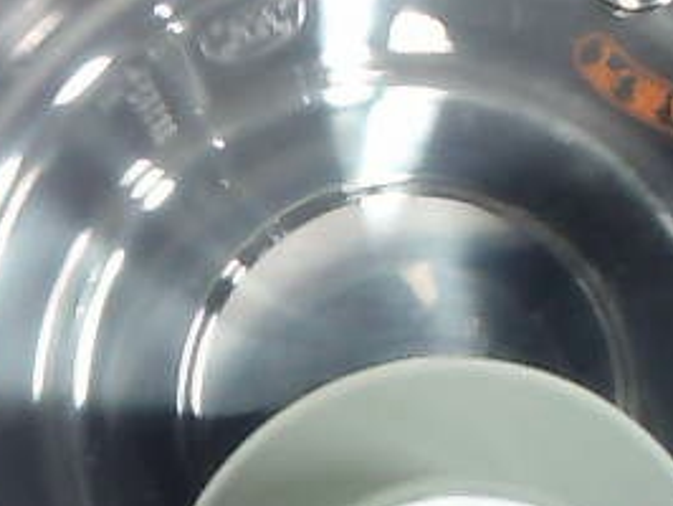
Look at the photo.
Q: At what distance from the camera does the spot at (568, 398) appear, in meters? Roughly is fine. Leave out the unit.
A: 0.12
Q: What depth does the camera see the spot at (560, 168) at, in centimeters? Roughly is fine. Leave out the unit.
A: 33
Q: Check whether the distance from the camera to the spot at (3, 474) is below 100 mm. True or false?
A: False
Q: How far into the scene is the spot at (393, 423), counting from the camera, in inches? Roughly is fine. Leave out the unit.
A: 5
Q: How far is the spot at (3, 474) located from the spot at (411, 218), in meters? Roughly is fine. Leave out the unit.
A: 0.14
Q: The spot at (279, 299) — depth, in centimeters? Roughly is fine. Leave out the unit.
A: 35
